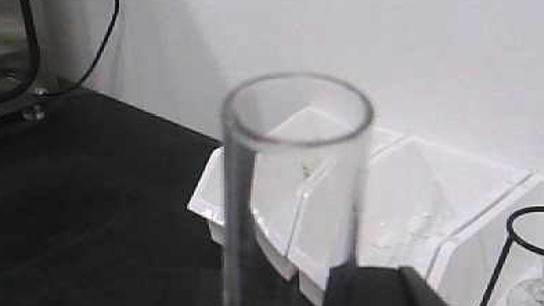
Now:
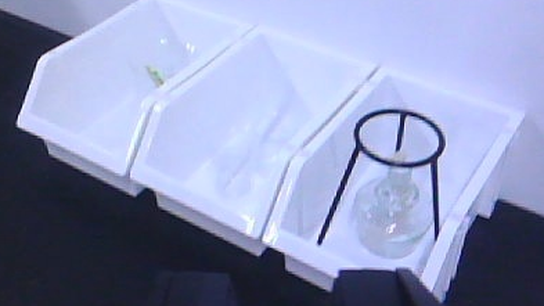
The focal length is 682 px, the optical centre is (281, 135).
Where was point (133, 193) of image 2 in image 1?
[287, 276]
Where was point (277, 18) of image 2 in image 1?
[430, 125]
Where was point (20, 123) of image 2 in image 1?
[189, 206]
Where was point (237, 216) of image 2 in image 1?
hidden
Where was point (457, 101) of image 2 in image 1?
out of view
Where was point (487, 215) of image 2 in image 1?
out of view
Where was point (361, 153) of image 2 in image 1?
[515, 243]
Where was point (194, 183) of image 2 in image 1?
hidden
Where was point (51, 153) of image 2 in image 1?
[213, 238]
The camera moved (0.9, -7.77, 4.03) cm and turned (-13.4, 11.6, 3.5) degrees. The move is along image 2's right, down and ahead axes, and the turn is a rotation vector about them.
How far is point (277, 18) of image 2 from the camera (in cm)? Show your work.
Same point in image 1: (430, 125)
Lens distortion: small
With the camera's turn undone = (430, 125) rotated by (13.4, -11.6, -3.5) degrees = (286, -41)
Parallax in y = -41 − 18 = -59 px
Pixels from centre = -41 − 135 = -176 px
Depth = (focal length × move down − pixels from centre × move ahead) ÷ parallax = (682 × (-7.77) − (-176) × 4.03) ÷ (-59) = (-5299.14 − (-709.28)) ÷ (-59) = -4589.86 ÷ (-59) = 77.8 cm
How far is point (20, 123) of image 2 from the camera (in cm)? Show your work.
Same point in image 1: (189, 206)
Lens distortion: small
With the camera's turn undone = (189, 206) rotated by (13.4, -11.6, -3.5) degrees = (41, 55)
Parallax in y = 55 − 123 = -68 px
Pixels from centre = 55 − 135 = -80 px
Depth = (focal length × move down − pixels from centre × move ahead) ÷ parallax = (682 × (-7.77) − (-80) × 4.03) ÷ (-68) = (-5299.14 − (-322.4)) ÷ (-68) = -4976.74 ÷ (-68) = 73.2 cm
